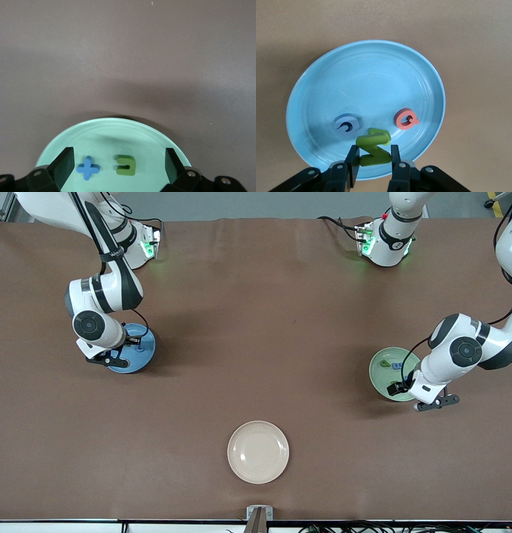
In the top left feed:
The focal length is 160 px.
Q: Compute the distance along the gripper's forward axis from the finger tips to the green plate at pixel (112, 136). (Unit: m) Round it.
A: 0.03m or so.
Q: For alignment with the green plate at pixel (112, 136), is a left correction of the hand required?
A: Yes
